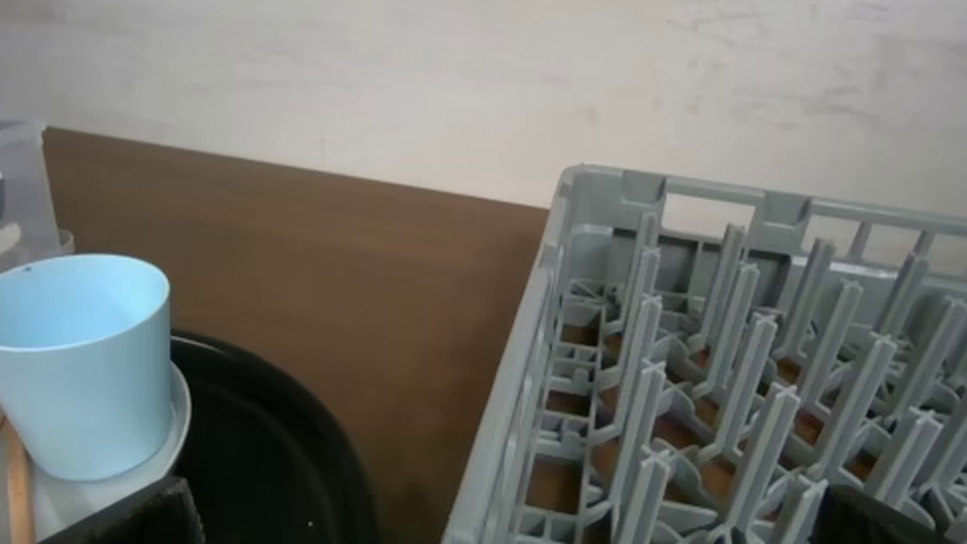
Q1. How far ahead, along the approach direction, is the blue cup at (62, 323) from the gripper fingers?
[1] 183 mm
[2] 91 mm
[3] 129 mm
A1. [1] 183 mm

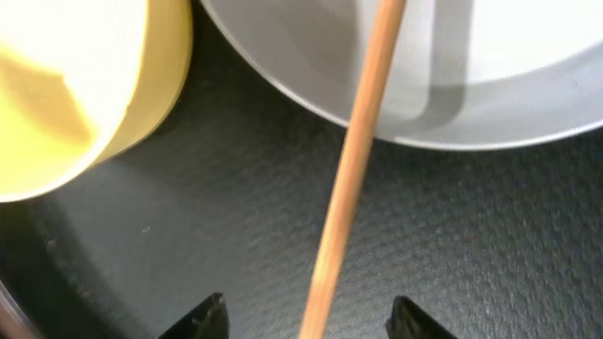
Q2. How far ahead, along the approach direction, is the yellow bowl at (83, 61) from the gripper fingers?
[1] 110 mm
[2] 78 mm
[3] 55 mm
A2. [2] 78 mm

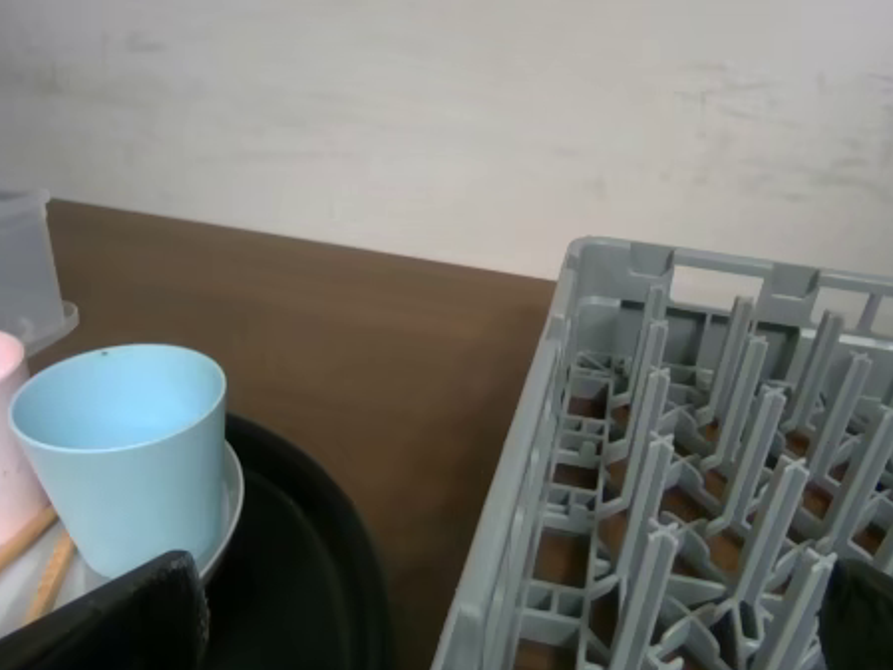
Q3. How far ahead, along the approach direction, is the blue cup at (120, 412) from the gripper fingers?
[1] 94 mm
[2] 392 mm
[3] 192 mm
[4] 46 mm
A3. [3] 192 mm

